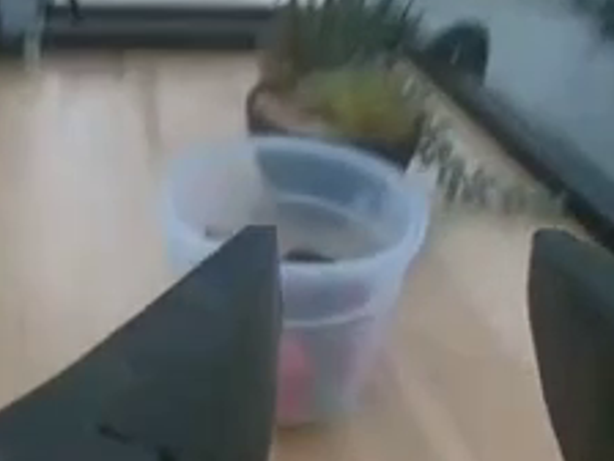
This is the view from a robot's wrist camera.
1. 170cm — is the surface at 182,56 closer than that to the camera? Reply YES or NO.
YES.
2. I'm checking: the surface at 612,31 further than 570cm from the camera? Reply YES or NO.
NO.
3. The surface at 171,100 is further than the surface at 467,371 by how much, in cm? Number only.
21.4
